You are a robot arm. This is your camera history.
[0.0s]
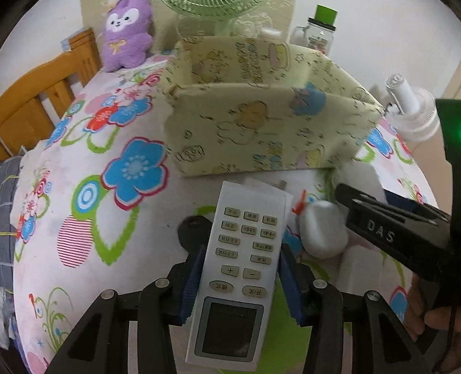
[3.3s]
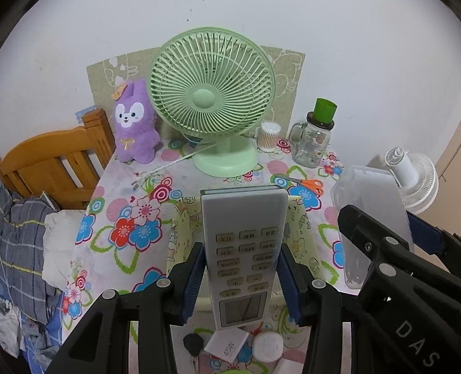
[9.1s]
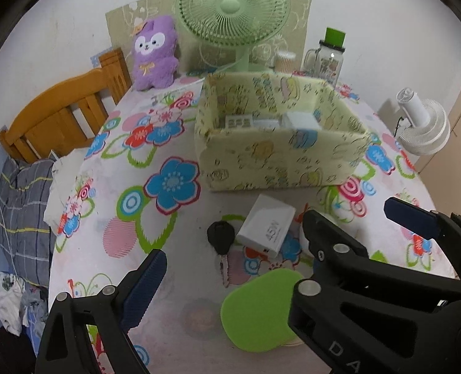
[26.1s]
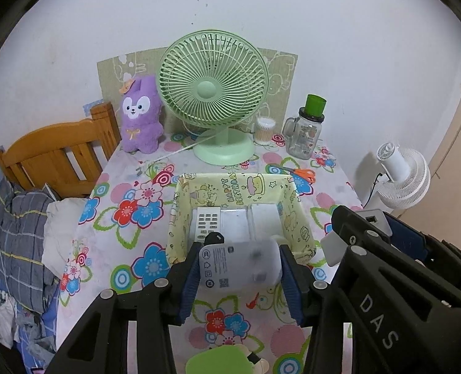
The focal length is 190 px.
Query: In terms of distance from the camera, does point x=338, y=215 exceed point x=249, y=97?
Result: no
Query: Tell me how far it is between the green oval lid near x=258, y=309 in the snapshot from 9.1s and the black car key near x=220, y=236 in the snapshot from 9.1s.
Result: 92 millimetres
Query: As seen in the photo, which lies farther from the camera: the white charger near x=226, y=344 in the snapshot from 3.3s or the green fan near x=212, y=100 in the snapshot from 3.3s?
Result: the green fan
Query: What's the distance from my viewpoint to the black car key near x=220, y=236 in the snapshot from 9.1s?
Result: 207 millimetres
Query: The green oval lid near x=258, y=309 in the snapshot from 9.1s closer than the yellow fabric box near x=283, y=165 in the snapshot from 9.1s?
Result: yes
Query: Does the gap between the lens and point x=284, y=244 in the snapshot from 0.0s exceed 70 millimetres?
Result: yes
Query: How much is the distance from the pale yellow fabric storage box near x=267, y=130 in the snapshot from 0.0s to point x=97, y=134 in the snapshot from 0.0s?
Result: 238 millimetres
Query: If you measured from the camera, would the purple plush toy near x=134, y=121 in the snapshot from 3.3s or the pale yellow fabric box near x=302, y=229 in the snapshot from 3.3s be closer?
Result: the pale yellow fabric box
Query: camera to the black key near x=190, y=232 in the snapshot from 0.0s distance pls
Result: 153 millimetres
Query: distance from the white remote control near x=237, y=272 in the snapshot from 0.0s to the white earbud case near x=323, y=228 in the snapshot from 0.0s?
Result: 94 millimetres
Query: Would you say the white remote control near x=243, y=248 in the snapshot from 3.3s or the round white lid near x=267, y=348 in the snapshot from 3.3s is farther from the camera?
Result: the round white lid
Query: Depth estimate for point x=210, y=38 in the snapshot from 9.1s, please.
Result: 293 millimetres
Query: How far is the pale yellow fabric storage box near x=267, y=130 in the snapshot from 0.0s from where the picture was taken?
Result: 136 millimetres
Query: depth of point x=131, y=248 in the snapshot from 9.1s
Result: 202 millimetres
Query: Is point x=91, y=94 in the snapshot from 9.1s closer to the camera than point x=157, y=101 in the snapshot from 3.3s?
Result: no
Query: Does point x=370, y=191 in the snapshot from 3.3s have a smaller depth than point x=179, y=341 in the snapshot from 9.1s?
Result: yes
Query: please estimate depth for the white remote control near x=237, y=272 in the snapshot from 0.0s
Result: 97 millimetres
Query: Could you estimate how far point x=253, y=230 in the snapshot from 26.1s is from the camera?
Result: 320 millimetres
